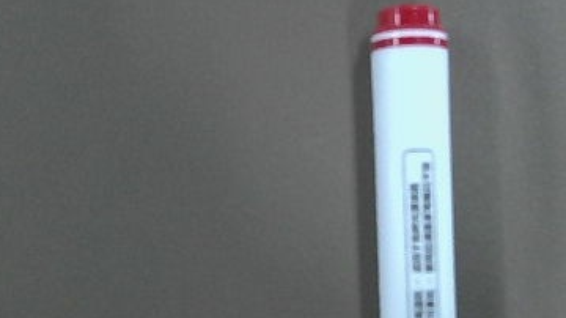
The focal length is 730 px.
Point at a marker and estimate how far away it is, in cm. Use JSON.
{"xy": [409, 68], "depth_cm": 14.5}
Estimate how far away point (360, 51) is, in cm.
15.7
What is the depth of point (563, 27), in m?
0.159
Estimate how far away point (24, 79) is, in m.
0.154
